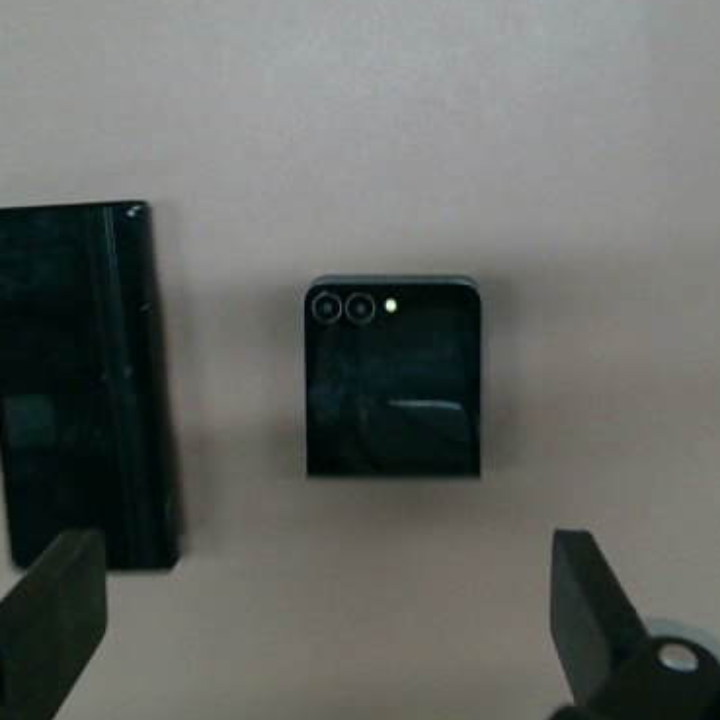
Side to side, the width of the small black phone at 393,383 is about 0.07 metres.
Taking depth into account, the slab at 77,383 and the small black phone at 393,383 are 0.13 metres apart.
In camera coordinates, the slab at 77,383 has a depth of 0.31 metres.
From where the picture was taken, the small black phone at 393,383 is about 0.30 metres away.
